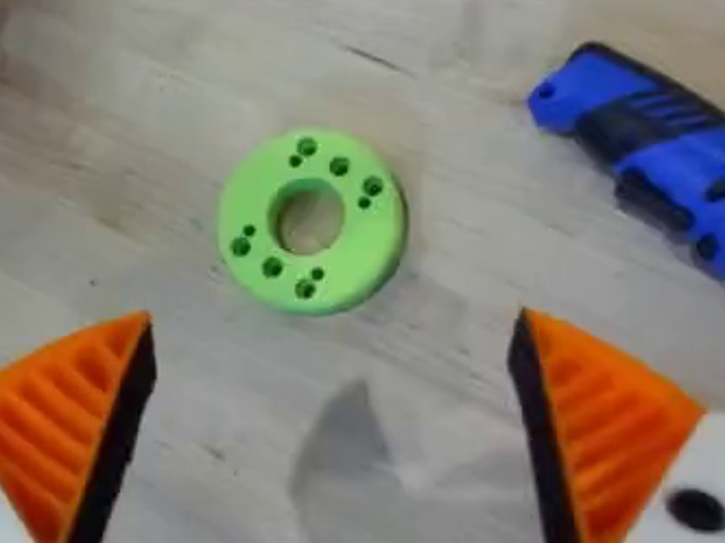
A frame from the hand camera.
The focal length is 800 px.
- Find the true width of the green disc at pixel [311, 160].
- 0.089 meters.
